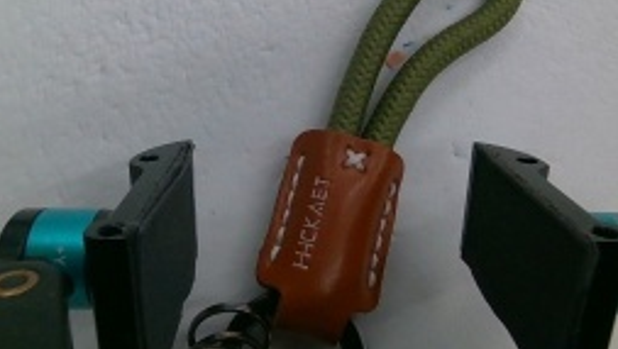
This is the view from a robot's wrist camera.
> How far from the camera would you say the point at (235, 152) is? Reply in plain English.
In camera coordinates, the point at (235, 152) has a depth of 11.7 cm.
> Tell me how far into the scene the point at (345, 235) sits, measured from the camera. Reply in plain English.
The camera depth at the point at (345, 235) is 10.3 cm.
> Checking: how far is the keychain seen at (335, 230) from the point at (345, 235)? Reply in plain English.
Measured in 3D, the distance from the keychain seen at (335, 230) to the point at (345, 235) is 0.2 cm.
> Check whether the point at (352, 186) lies at a greater depth than the point at (362, 1). True or false?
false
